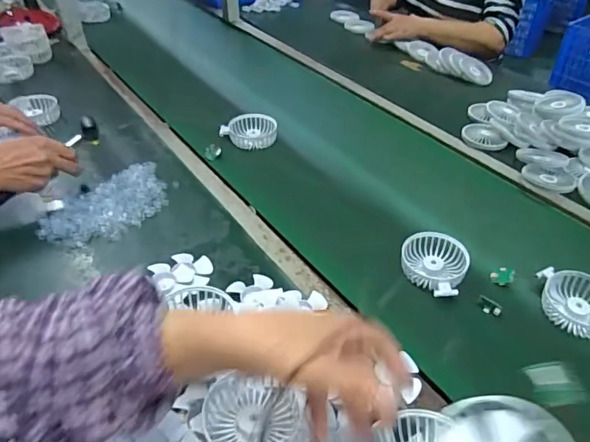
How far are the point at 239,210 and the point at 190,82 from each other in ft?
1.809

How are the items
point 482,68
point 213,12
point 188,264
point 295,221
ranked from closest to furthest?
point 188,264 → point 295,221 → point 482,68 → point 213,12

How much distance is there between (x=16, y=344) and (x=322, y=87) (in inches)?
39.29

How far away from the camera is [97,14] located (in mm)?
1527

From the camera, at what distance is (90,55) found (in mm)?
1266

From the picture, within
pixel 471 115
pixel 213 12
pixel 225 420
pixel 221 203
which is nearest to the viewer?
pixel 225 420

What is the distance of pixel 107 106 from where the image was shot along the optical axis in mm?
1035

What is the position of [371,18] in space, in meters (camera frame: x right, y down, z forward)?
(0.231, -0.606, 1.388)

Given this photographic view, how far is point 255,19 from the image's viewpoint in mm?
1600

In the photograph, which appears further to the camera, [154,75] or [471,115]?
[154,75]

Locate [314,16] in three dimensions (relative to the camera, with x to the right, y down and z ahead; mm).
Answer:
(64, -657, 1505)

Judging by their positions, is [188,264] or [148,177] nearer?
[188,264]

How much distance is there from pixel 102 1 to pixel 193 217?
3.824ft

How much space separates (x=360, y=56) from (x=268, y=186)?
0.694m

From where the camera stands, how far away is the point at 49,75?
1.166 meters

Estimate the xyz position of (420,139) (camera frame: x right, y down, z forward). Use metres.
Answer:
(0.258, -0.167, 0.946)

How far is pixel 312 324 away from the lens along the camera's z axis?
32.7cm

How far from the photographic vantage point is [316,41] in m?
1.436

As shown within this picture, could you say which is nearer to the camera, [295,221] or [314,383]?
[314,383]

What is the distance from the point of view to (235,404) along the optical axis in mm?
462

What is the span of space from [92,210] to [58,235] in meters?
0.059

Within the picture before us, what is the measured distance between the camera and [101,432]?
1.000 ft

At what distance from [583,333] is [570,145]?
44.9 centimetres
